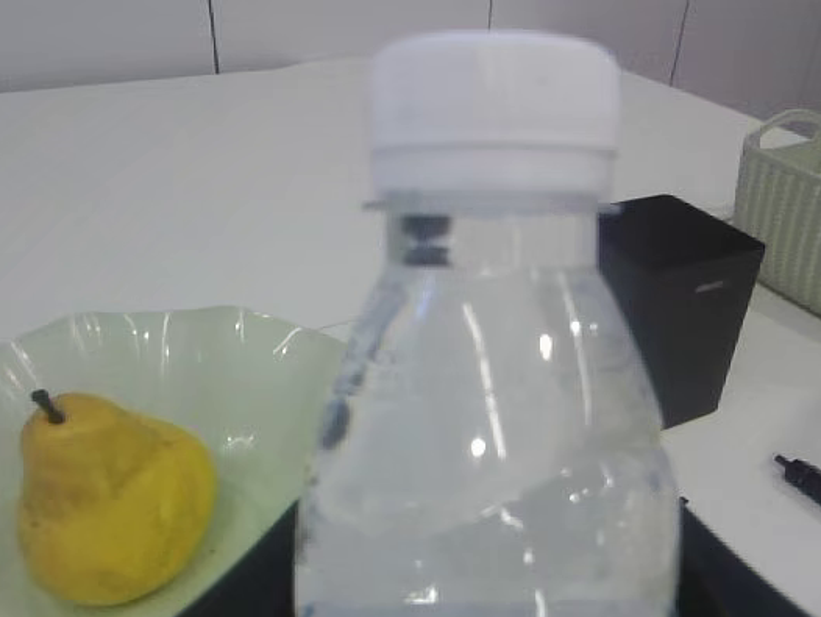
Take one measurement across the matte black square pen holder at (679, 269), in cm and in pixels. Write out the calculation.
True span ~ 10.0 cm
Edge pixels: (656, 196), (728, 370)
Span in pixels = sqrt((728 - 656)**2 + (370 - 196)**2) = 188 px
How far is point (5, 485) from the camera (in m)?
0.330
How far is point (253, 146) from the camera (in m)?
0.744
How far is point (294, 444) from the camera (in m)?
0.366
